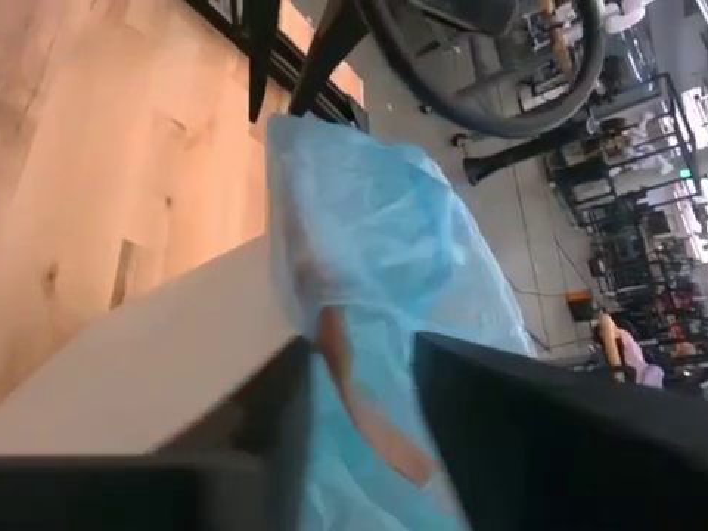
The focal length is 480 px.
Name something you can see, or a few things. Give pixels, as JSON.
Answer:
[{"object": "pale blue bag", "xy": [391, 280]}]

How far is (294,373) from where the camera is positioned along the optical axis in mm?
91

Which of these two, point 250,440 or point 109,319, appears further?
point 109,319

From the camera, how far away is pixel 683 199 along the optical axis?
514.6cm

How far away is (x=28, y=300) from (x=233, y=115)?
1.112 ft

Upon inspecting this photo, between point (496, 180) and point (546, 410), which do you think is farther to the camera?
point (496, 180)

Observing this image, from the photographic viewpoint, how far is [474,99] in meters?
3.593

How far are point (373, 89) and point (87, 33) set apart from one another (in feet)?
9.020

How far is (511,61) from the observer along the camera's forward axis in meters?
3.397

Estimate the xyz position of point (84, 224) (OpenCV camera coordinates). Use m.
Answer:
(-0.225, -0.034, 0.380)

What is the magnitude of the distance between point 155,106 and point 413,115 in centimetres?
320.4

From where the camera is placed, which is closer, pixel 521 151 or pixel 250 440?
pixel 250 440

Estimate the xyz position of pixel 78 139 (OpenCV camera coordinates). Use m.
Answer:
(-0.240, -0.110, 0.395)

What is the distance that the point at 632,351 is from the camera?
2.194 meters

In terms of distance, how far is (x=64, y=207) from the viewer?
37.0cm

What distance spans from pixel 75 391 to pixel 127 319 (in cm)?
7.0

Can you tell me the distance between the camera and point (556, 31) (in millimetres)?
3144

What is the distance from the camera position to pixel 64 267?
1.171 ft
